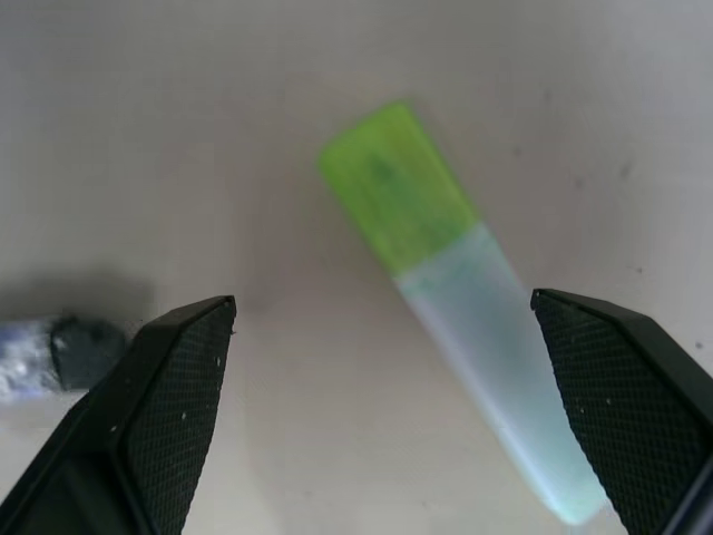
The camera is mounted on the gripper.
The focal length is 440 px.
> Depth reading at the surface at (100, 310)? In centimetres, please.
10.3cm
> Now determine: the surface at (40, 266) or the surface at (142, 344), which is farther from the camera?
the surface at (40, 266)
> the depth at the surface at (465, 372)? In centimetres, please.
10.0cm
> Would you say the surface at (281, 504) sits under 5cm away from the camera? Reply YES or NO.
NO
